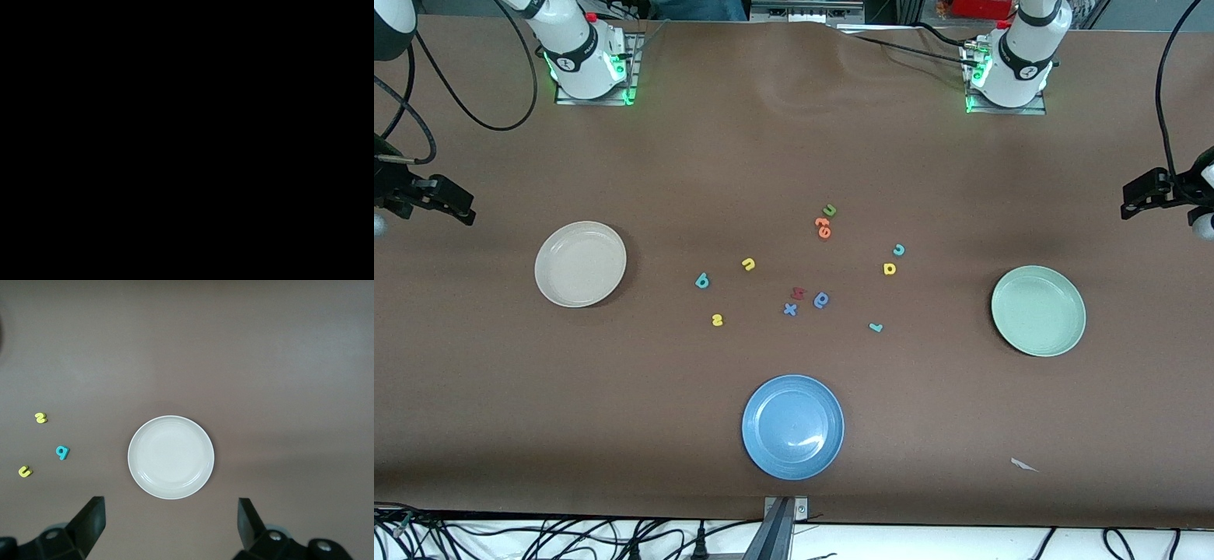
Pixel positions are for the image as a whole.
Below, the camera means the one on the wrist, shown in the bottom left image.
(1) How far is the beige plate located at (x=171, y=458) beyond where the jaws currently end, along the gripper axis?
1. 14.5 in
2. 8.1 in
3. 26.0 in
Solution: 1
(2) Operator question: is the beige plate located at (x=171, y=458) to the gripper's left in this view?
1. Yes
2. No
Solution: 1
